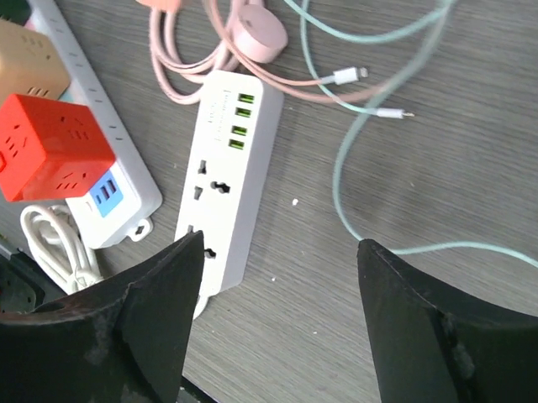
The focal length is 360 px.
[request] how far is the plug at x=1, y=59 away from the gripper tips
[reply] Close to 26.5 cm.
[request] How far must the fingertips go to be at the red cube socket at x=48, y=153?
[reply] Approximately 19.5 cm.
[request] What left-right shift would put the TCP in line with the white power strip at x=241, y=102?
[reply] Roughly 2.8 cm left.
